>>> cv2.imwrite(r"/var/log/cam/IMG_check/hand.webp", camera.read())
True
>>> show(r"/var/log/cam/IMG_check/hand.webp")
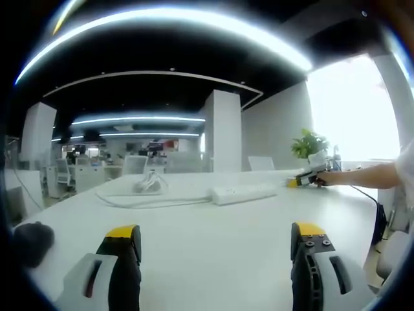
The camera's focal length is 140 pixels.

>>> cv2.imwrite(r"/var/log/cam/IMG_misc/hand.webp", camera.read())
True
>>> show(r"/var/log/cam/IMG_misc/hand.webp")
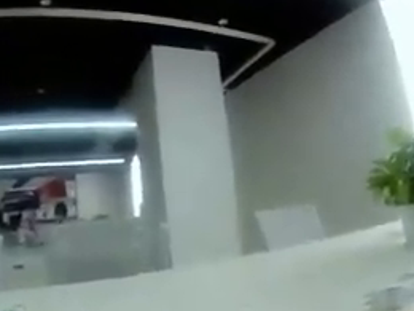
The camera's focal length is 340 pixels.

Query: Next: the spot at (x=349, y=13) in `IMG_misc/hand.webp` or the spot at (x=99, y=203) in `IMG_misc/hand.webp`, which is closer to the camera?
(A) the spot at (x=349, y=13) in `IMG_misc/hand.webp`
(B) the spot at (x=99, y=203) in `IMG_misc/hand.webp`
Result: A
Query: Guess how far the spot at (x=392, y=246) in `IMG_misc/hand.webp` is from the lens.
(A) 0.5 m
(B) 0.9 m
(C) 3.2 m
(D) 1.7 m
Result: B
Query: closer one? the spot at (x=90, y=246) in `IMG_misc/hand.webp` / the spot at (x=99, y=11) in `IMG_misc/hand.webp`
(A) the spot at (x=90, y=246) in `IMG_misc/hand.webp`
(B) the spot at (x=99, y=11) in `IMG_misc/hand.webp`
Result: A
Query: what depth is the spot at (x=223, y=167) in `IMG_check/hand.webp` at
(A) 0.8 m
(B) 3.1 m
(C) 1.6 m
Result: B
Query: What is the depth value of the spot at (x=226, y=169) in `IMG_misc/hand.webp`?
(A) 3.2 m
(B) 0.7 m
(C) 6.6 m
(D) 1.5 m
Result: A
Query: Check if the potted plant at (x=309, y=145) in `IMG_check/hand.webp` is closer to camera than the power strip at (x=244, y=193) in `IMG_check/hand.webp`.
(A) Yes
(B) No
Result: B
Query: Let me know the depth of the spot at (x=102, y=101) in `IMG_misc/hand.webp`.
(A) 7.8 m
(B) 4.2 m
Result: B
